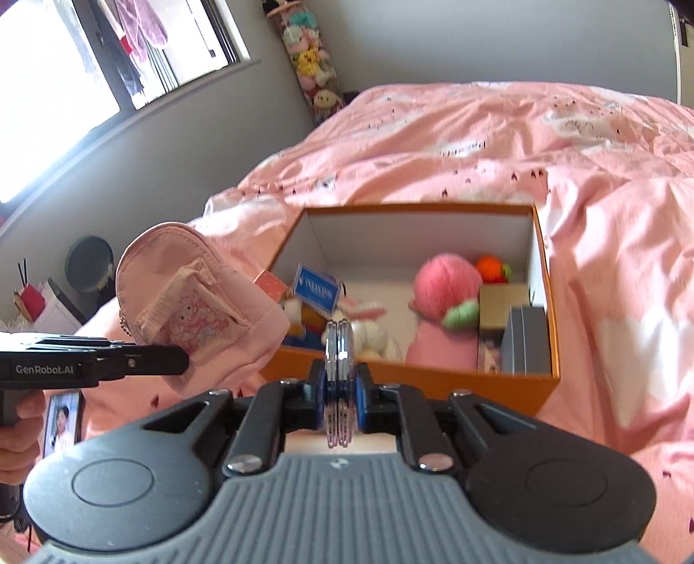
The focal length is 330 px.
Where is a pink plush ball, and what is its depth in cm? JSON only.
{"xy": [446, 280], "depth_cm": 34.3}
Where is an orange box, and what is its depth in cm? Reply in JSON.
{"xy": [374, 249], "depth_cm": 45.3}
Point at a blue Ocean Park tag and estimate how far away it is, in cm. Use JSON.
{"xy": [319, 290], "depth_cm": 37.2}
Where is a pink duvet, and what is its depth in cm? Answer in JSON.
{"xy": [603, 161], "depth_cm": 48.4}
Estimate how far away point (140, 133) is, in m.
1.203
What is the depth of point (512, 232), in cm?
35.4
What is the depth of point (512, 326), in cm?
24.9
